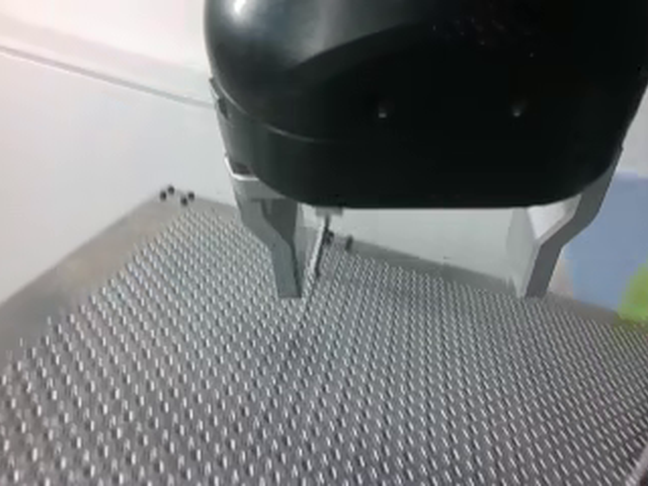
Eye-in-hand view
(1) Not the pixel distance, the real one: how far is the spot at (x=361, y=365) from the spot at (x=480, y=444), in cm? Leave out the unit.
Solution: 14
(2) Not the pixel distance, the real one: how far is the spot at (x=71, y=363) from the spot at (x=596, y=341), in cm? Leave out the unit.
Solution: 63
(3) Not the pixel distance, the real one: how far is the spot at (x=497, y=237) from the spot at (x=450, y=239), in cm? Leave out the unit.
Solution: 10
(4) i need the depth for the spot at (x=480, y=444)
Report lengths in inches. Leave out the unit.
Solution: 21
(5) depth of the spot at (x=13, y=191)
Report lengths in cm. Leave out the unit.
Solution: 150
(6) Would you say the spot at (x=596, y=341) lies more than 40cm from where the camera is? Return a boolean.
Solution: true
